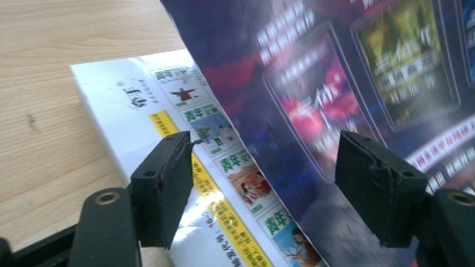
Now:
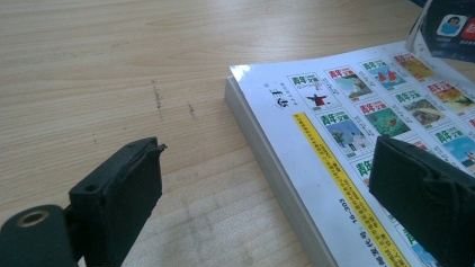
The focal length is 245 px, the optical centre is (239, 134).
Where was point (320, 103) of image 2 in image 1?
[186, 97]
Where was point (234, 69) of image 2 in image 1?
[77, 68]
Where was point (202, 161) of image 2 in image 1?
[41, 184]
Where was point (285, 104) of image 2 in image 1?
[142, 103]
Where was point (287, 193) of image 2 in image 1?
hidden
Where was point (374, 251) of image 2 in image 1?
[230, 254]
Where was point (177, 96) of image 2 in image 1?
[11, 105]
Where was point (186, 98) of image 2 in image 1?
[25, 107]
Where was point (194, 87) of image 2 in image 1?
[38, 92]
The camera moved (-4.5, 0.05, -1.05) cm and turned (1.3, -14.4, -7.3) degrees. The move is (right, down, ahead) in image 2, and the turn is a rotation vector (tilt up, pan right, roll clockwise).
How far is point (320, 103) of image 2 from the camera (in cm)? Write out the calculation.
In image 1: (186, 97)
Lens distortion: small
Corrected for the turn = (186, 97) rotated by (-1.3, 14.4, 7.3) degrees = (253, 101)
Disparity in x = 253 - 320 = -67 px
Pixels from centre = 253 - 239 = 14 px
Depth = (focal length * move right - pixels from centre * move ahead) / disparity = (245 * (-4.5) - 14 * (-1.05)) / (-67) = (-1102.5 - (-14.7)) / (-67) = -1087.8 / (-67) = 16.2 cm
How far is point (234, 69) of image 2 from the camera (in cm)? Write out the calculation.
In image 1: (77, 68)
Lens distortion: small
Corrected for the turn = (77, 68) rotated by (-1.3, 14.4, 7.3) degrees = (163, 67)
Disparity in x = 163 - 234 = -71 px
Pixels from centre = 163 - 239 = -76 px
Depth = (focal length * move right - pixels from centre * move ahead) / disparity = (245 * (-4.5) - (-76) * (-1.05)) / (-71) = (-1102.5 - 79.8) / (-71) = -1182.3 / (-71) = 16.7 cm
